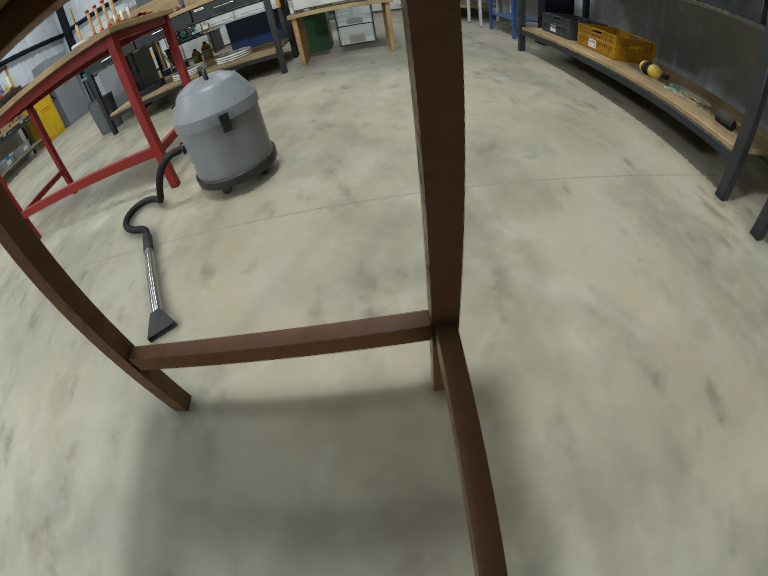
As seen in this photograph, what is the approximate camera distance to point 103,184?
1.756 metres

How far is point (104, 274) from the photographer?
108.5 centimetres

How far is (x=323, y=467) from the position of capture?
0.588 m

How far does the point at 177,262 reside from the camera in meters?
1.045

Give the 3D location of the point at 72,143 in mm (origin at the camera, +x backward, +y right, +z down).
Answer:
(-3405, -4430, -2055)

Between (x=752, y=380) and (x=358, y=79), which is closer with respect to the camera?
(x=752, y=380)

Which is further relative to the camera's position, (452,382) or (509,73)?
(509,73)

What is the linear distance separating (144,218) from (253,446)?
1.208 meters

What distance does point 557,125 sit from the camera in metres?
1.357

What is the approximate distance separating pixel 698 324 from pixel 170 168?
2.000 metres

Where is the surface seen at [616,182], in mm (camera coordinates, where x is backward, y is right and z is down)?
(-1039, 822, -373)

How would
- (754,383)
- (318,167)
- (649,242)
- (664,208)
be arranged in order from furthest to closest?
1. (318,167)
2. (664,208)
3. (649,242)
4. (754,383)

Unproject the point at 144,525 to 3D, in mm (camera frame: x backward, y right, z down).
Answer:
(-508, -499, 495)

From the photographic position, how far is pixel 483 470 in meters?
0.351

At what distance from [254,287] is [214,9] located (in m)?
2.738

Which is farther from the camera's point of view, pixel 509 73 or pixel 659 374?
pixel 509 73

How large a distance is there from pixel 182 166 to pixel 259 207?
2.711ft

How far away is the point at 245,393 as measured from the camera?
0.707m

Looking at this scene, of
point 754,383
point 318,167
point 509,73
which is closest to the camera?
point 754,383

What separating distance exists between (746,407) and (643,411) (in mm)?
317

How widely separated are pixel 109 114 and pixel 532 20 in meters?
4.330

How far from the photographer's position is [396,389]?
2.223 feet

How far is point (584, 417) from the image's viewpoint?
0.575 meters
